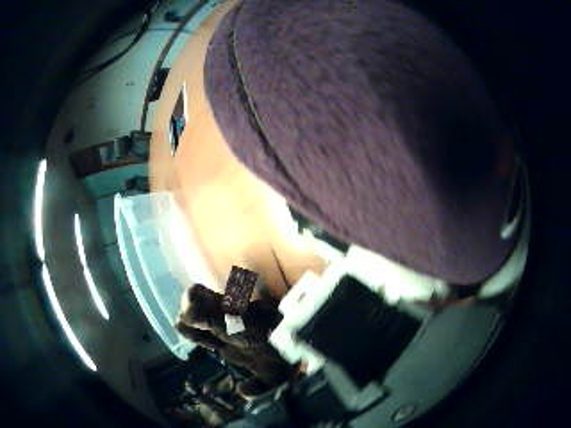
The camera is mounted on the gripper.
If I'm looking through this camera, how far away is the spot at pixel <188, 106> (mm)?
Roughly 183mm.
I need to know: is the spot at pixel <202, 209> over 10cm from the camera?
yes
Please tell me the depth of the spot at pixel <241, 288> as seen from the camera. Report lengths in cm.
Roughly 10.9cm.
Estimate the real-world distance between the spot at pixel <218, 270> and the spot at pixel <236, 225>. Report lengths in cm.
Straight line: 14.2cm.
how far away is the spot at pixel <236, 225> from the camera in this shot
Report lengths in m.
It's 0.154m away.
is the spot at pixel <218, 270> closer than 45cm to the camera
yes
